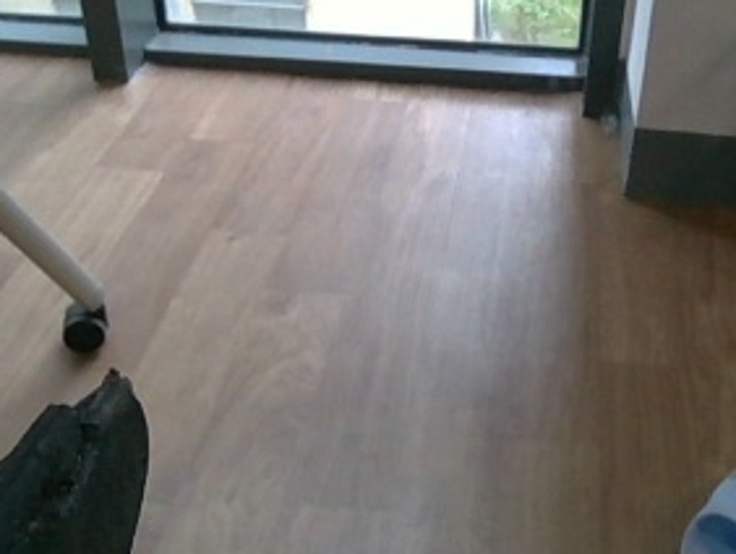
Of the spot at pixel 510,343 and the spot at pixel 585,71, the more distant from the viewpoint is the spot at pixel 585,71.
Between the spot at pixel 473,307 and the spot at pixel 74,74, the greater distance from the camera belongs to the spot at pixel 74,74.
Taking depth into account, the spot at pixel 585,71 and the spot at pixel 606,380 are 2.1 ft apart.
